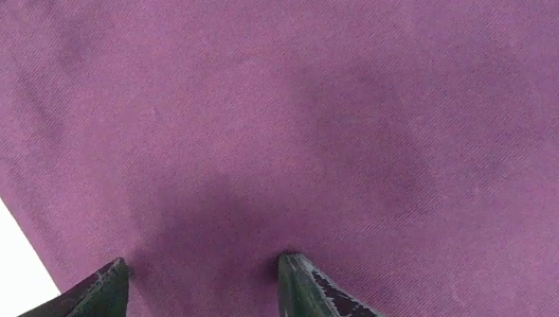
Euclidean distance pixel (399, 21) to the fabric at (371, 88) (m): 0.021
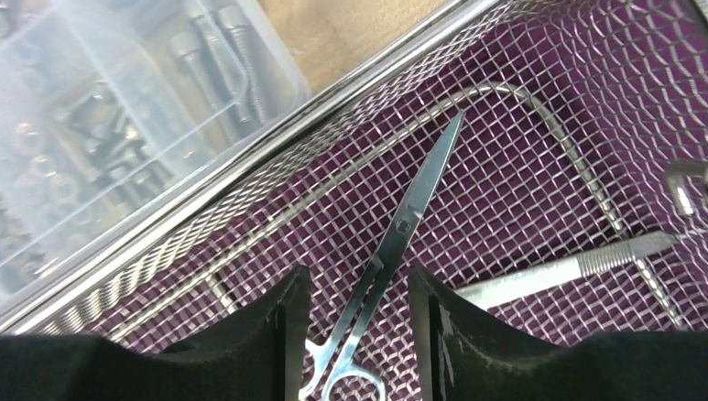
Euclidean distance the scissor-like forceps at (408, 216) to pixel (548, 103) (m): 0.068
